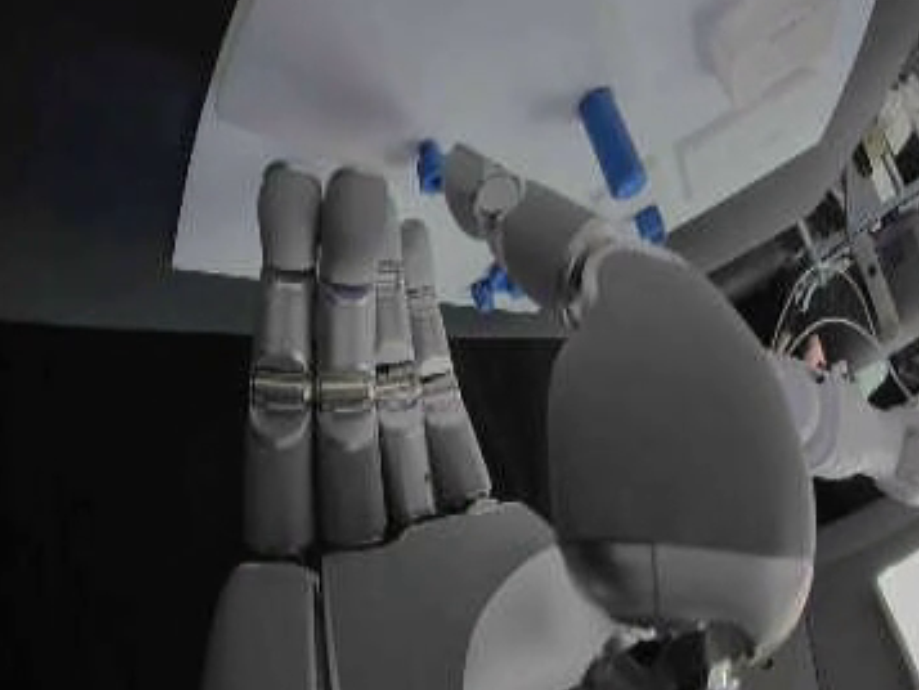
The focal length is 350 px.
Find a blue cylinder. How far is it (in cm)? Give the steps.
Position in the image: (603, 122)
Edge pixels: (592, 94), (632, 194)
Apparent size = sqrt((632 - 592)^2 + (194 - 94)^2) = 108 px
Actual size: about 4.0 cm
Depth = focal length * actual size / apparent size = 350 * 4.0 / 108 = 13.0 cm
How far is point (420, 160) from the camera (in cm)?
13.7
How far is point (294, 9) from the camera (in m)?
0.075
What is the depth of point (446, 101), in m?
0.131
